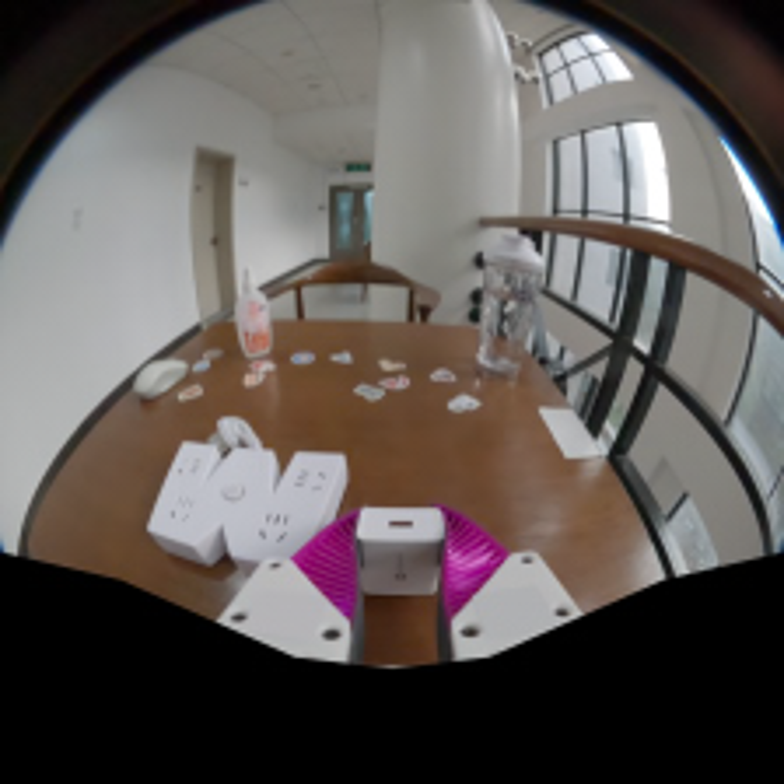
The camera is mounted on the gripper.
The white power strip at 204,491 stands 0.035 metres high.
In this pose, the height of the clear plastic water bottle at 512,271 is 0.197 metres.
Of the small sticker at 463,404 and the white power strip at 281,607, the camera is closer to the white power strip.
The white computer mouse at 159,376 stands 0.037 metres high.
